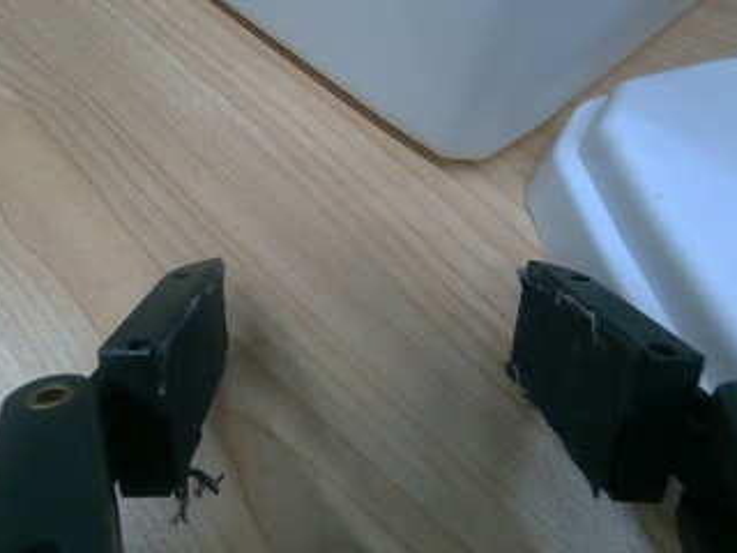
sensor-to-pixel column 157, row 118 distance: 13.7 centimetres
pixel column 261, row 116 camera depth: 14.0 centimetres
distance from pixel column 187, row 201 to pixel column 90, row 93: 5.3 centimetres
distance camera to pixel column 141, row 505: 8.9 centimetres
farther one between pixel column 130, row 402 and pixel column 100, row 77: pixel column 100, row 77
camera depth of pixel column 187, row 201: 12.4 centimetres
direct distance pixel column 130, row 402–pixel column 100, row 77: 12.3 centimetres
3D dist pixel column 141, row 505 to pixel column 261, row 116: 10.3 centimetres
